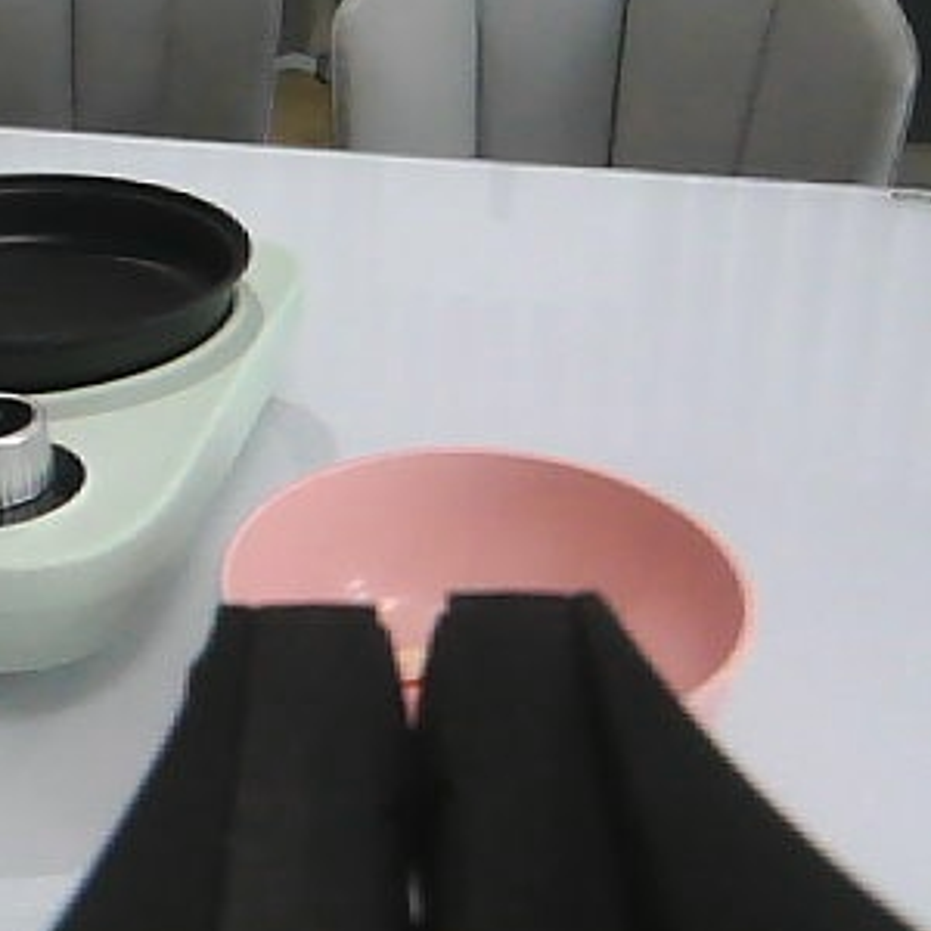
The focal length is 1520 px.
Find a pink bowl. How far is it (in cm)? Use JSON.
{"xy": [401, 532], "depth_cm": 42.9}
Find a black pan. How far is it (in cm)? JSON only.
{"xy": [17, 283], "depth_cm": 55.8}
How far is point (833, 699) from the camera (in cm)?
43.9
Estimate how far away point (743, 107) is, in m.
1.292
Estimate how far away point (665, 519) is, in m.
0.418
